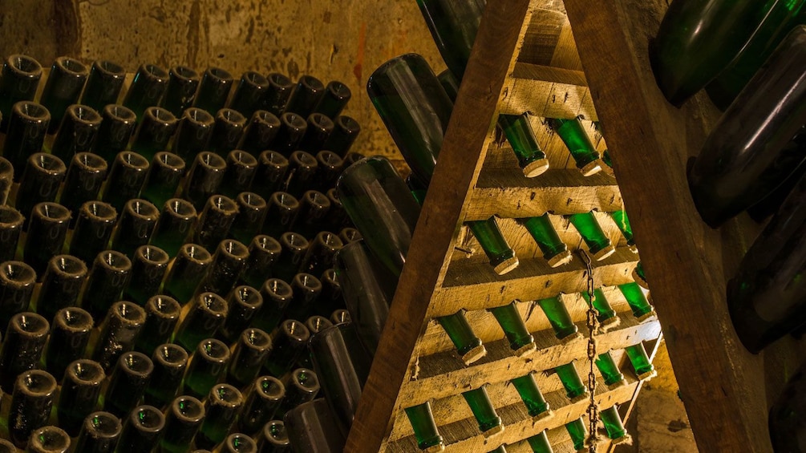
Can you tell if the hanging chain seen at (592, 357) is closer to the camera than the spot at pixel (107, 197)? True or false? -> True
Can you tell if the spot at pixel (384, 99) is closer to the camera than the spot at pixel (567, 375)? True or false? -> True
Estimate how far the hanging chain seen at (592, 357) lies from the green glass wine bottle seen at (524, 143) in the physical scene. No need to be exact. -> 0.4 m
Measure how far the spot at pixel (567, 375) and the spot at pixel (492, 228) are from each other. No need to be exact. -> 0.4 m
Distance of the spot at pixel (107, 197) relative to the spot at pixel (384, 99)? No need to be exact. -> 1.1 m
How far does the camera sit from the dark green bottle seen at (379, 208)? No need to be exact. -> 1.9 m
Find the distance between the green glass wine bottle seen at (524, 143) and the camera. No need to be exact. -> 1.8 m
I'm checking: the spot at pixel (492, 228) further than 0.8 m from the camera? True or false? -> True
